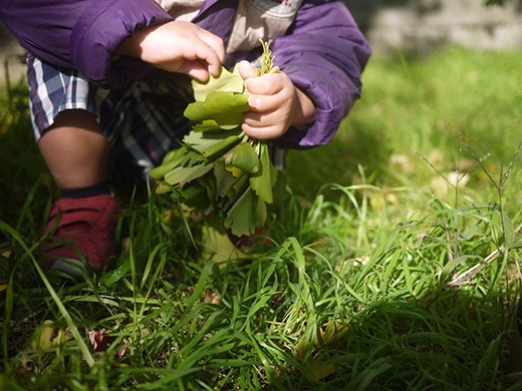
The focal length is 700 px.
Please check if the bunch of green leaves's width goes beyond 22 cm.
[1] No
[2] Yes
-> 1
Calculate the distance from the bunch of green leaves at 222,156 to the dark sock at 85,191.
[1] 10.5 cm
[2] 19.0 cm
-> 2
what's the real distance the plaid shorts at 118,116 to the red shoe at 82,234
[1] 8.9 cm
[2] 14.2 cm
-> 2
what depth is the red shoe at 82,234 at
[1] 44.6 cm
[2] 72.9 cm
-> 2
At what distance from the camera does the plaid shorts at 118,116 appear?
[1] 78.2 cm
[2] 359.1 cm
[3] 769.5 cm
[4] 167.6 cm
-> 1
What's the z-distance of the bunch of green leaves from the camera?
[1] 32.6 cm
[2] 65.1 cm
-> 2
